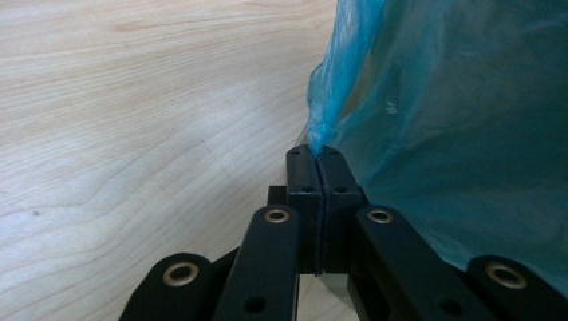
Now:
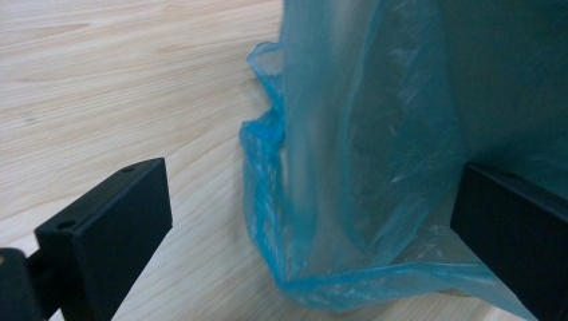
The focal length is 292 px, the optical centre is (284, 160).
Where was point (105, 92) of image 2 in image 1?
[51, 81]
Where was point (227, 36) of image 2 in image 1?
[195, 16]
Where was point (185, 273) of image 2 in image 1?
hidden
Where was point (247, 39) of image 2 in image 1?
[217, 21]
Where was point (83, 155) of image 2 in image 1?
[29, 162]
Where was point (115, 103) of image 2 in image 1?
[65, 96]
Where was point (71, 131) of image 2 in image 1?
[11, 131]
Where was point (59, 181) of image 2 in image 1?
[1, 194]
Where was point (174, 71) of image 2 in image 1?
[135, 57]
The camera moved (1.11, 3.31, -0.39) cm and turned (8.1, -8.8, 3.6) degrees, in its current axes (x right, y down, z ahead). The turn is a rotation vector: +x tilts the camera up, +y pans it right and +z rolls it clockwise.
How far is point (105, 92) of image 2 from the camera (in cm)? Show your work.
In image 1: (51, 81)
Lens distortion: small
Corrected for the turn = (51, 81) rotated by (-8.1, 8.8, -3.6) degrees = (118, 141)
Shift in y = 141 - 92 = 49 px
Pixels from centre = 141 - 160 = -19 px
Depth = (focal length * move down - pixels from centre * move ahead) / shift = (292 * 3.31 - (-19) * (-0.39)) / 49 = (966.52 - 7.41) / 49 = 959.11 / 49 = 19.6 cm
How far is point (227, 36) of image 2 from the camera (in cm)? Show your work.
In image 1: (195, 16)
Lens distortion: small
Corrected for the turn = (195, 16) rotated by (-8.1, 8.8, -3.6) degrees = (239, 72)
Shift in y = 72 - 36 = 36 px
Pixels from centre = 72 - 160 = -88 px
Depth = (focal length * move down - pixels from centre * move ahead) / shift = (292 * 3.31 - (-88) * (-0.39)) / 36 = (966.52 - 34.32) / 36 = 932.2 / 36 = 25.9 cm
